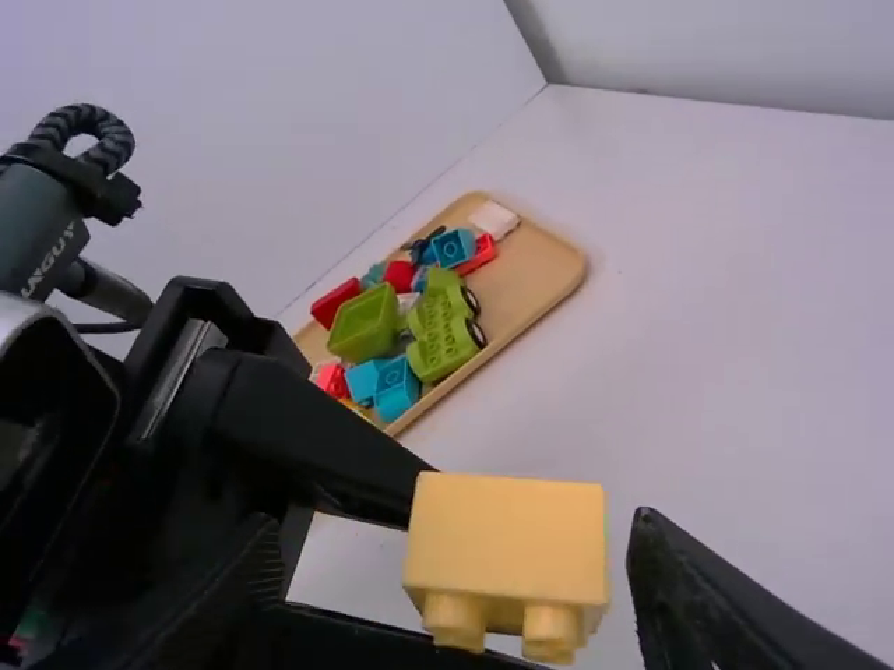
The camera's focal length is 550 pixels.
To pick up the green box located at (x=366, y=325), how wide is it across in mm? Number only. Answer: 73
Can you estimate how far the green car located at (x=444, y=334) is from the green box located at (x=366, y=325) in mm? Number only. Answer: 88
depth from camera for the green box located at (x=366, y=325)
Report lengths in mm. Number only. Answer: 499
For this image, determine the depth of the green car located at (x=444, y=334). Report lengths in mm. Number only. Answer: 449
